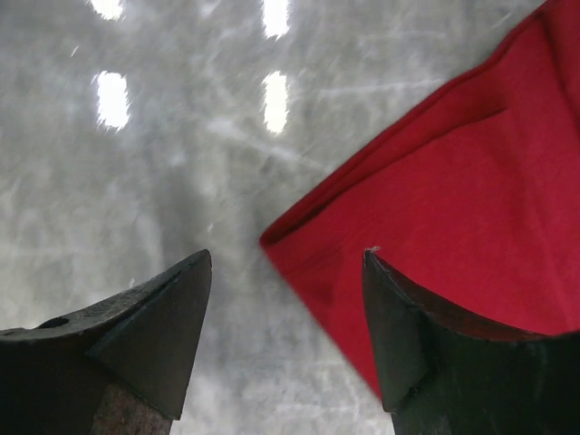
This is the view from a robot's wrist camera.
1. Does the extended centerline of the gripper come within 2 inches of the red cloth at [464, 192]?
no
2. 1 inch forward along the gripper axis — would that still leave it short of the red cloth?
yes
